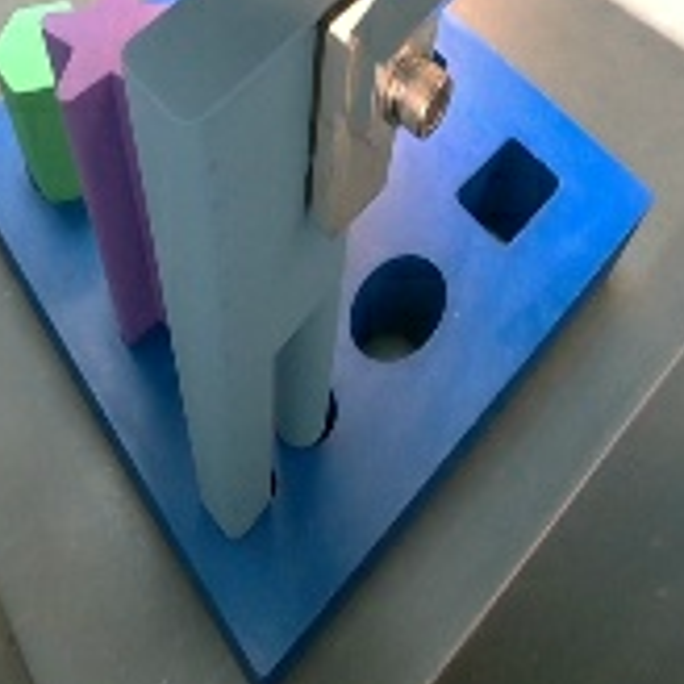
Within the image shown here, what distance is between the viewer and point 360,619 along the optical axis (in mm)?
270

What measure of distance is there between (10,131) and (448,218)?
0.202 m

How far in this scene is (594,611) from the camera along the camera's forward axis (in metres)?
0.221

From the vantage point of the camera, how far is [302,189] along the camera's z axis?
0.143m

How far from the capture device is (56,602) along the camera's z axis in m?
0.259

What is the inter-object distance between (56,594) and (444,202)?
0.674 feet

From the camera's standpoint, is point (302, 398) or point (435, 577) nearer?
point (302, 398)

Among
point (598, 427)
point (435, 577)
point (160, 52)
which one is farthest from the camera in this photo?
point (598, 427)

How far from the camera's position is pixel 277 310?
164 millimetres

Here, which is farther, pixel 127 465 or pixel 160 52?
pixel 127 465

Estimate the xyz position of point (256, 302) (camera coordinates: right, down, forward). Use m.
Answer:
(-0.020, -0.007, 0.152)

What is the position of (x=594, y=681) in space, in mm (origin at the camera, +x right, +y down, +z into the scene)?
(69, 70, 194)

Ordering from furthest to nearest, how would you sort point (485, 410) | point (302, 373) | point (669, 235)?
point (669, 235)
point (485, 410)
point (302, 373)

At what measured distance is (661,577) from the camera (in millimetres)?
209

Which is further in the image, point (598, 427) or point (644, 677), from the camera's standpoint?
point (598, 427)

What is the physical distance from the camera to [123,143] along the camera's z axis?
18.5 cm

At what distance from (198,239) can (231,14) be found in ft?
0.107

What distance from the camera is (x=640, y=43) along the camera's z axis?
415 mm

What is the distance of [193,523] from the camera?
0.227 meters

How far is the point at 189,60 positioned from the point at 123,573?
20.2 centimetres

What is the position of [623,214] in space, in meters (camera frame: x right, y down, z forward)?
(0.121, -0.042, 0.297)

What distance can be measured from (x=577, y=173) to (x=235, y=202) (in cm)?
22.2

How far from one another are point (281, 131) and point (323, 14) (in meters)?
0.018
